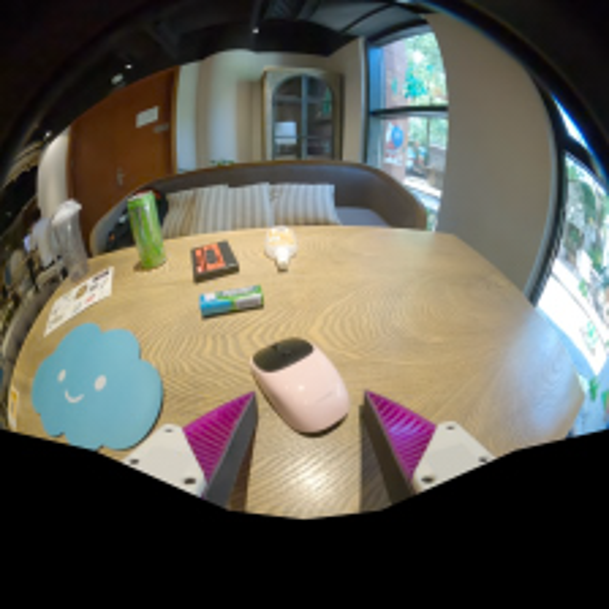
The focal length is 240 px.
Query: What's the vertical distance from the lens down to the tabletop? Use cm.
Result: 19.6
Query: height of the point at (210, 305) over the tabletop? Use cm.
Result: 1.8
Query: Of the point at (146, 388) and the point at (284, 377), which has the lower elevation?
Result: point at (146, 388)
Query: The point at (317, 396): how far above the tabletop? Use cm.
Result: 2.5
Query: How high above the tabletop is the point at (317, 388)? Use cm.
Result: 2.7
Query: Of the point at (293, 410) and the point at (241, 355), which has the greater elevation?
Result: point at (293, 410)
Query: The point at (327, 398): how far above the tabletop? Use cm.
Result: 2.4
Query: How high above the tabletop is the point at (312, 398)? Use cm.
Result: 2.5
